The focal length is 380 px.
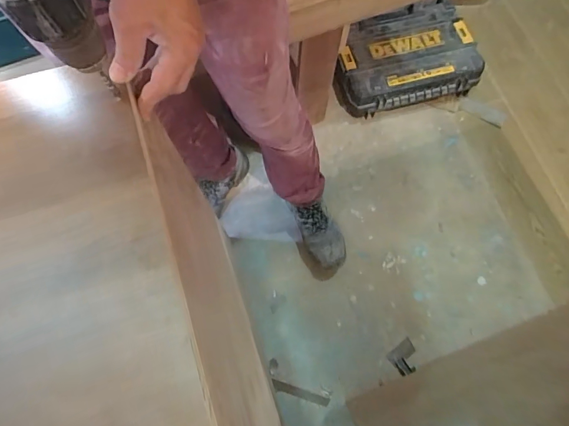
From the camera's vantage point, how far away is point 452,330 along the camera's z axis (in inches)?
40.91

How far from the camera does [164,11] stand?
338 millimetres

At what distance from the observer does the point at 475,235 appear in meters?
1.120

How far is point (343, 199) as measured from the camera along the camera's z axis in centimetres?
115.0

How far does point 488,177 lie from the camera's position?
3.856ft

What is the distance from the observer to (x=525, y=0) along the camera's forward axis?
1425 millimetres

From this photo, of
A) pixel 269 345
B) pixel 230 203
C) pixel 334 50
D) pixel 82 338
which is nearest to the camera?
pixel 82 338

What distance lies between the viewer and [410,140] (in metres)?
1.208

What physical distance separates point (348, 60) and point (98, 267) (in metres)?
1.033

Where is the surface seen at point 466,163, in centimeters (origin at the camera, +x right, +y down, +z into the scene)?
(56.1, -15.4, 118.4)

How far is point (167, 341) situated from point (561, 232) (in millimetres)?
1233

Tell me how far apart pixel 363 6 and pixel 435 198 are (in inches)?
23.54

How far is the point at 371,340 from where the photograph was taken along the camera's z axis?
1.045 meters

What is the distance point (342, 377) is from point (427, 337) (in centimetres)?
25.3

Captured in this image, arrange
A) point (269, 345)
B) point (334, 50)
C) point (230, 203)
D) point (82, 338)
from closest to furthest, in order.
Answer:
1. point (82, 338)
2. point (334, 50)
3. point (269, 345)
4. point (230, 203)

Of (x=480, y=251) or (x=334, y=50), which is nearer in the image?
(x=334, y=50)

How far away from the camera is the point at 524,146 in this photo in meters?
1.192

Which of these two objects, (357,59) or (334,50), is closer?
(334,50)

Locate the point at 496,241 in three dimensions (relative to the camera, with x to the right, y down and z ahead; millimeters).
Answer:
(617, 83, 1116)

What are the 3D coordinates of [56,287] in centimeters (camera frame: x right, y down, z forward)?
(-19.6, 6.4, 32.8)

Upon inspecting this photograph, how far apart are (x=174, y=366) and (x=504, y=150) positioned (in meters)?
1.225

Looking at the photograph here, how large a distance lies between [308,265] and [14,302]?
0.827 metres

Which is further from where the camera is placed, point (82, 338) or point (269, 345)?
point (269, 345)
